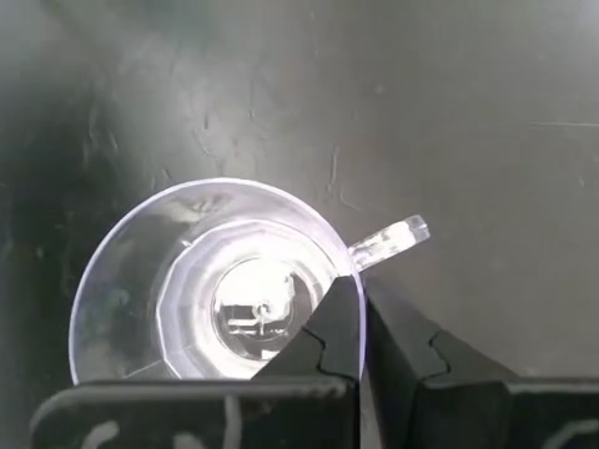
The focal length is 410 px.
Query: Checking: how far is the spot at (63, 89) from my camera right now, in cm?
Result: 25.6cm from the camera.
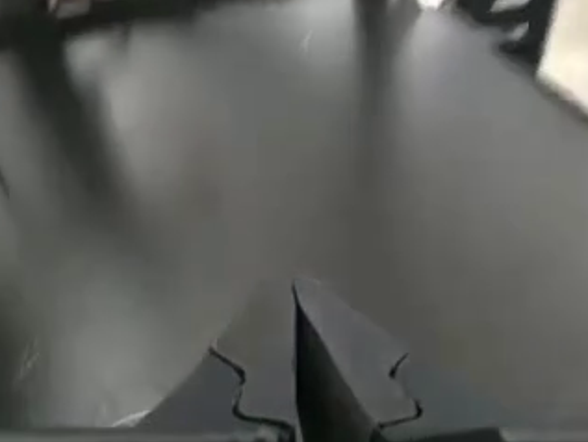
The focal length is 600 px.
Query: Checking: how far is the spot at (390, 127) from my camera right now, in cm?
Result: 40.7cm from the camera.
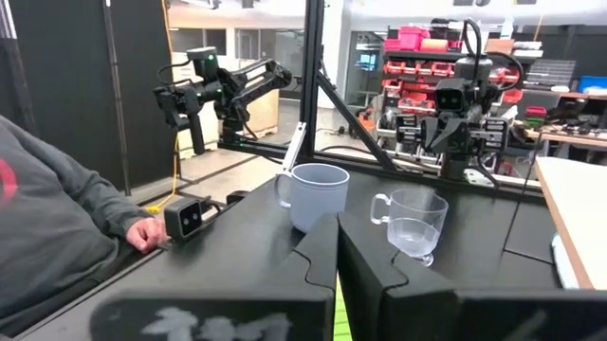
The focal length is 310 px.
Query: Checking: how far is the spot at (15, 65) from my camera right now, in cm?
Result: 174.9cm from the camera.
